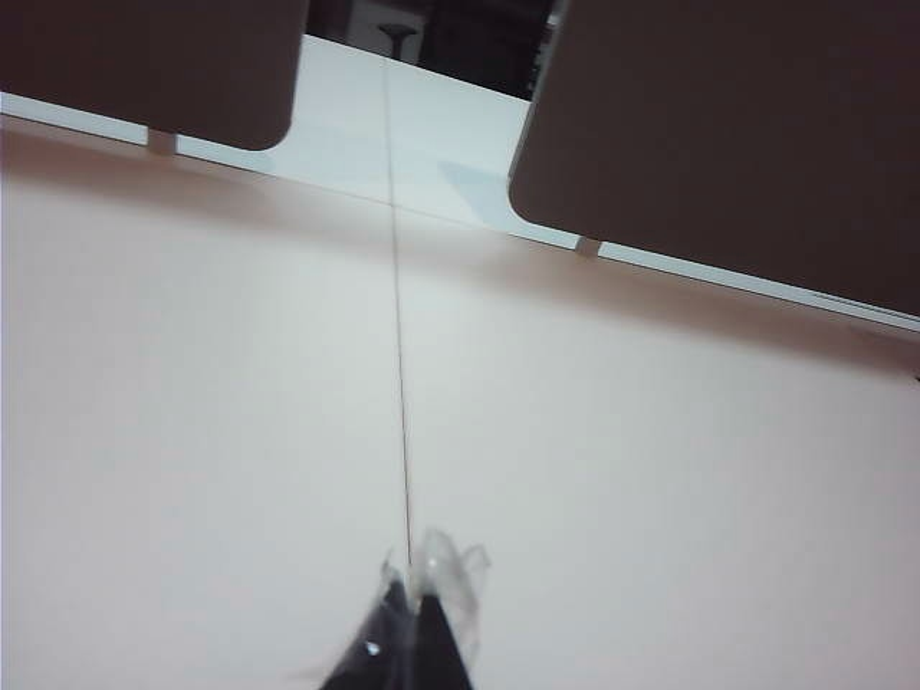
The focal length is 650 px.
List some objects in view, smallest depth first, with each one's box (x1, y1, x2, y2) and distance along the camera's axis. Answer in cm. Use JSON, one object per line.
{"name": "dark desk divider panel", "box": [0, 0, 308, 150], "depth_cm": 52.0}
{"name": "dark desk divider panel", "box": [510, 0, 920, 315], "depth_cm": 60.8}

